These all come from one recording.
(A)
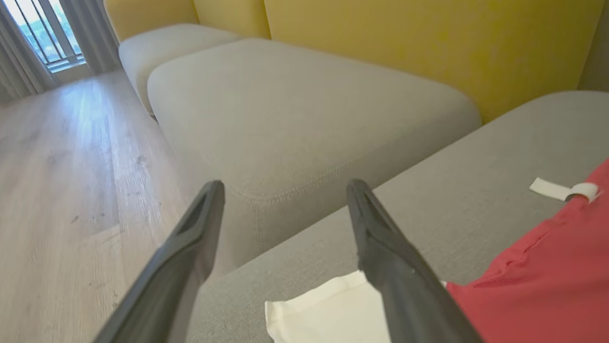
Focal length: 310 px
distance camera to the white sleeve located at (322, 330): 10.2 in
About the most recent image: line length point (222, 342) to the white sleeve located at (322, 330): 3.4 in
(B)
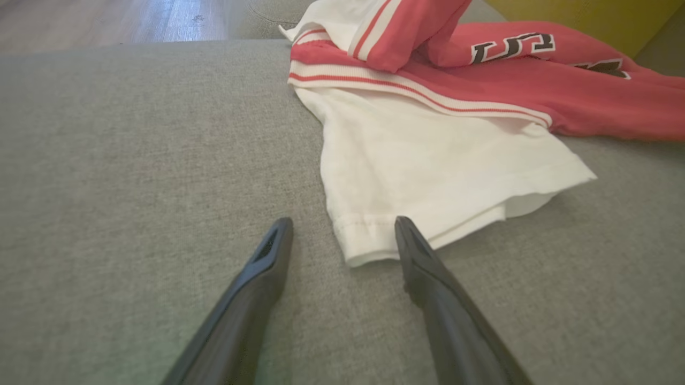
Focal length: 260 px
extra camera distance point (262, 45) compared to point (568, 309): 3.9 in
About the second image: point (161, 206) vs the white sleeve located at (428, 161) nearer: point (161, 206)
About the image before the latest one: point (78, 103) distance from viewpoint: 85.1 in
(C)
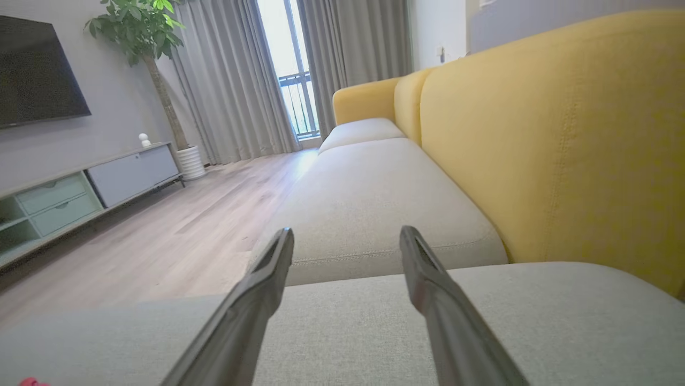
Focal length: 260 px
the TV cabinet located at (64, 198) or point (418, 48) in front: the TV cabinet located at (64, 198)
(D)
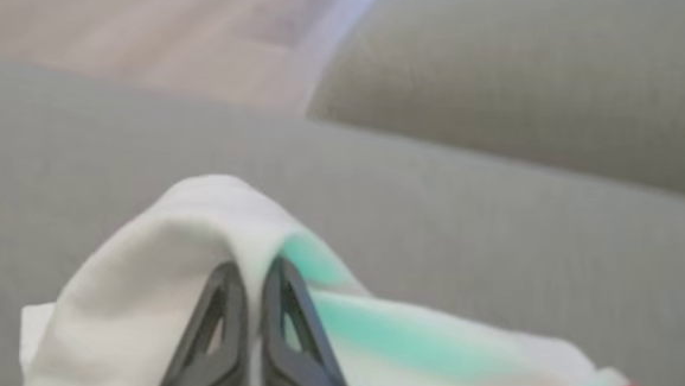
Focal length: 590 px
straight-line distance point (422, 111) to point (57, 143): 9.7 in
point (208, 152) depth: 10.5 in
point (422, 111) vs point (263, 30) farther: point (263, 30)
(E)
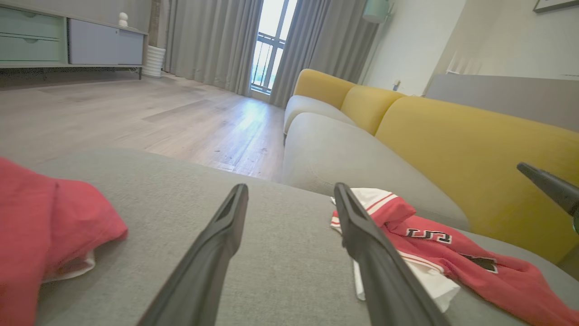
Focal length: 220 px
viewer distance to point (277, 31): 129.9 in
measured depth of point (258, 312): 7.2 in
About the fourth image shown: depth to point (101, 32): 47.2 in
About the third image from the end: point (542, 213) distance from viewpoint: 17.5 in
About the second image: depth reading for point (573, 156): 5.0 in
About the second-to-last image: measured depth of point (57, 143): 10.3 in
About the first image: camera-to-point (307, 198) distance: 19.5 in
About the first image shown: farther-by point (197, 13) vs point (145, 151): 33.2 in
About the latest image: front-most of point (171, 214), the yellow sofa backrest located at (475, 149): point (171, 214)
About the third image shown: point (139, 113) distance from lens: 107.5 in
